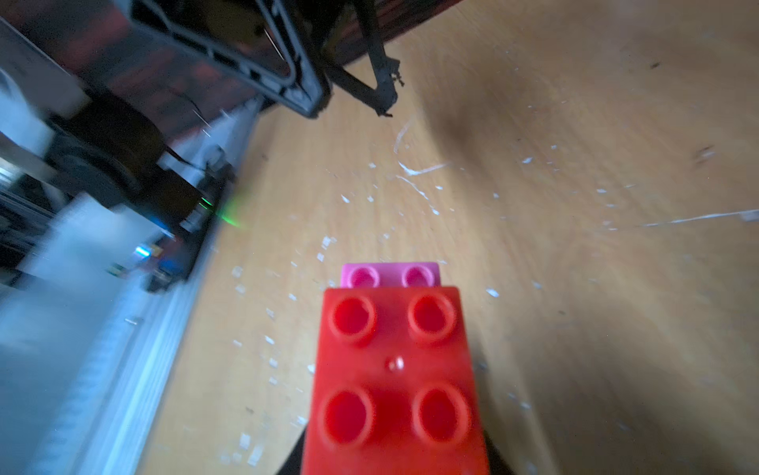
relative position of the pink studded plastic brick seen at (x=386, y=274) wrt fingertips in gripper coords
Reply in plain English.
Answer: The displacement from the fingertips to the pink studded plastic brick seen at (x=386, y=274) in the end-effector frame is 1mm to the right, 42mm up and 4mm forward.
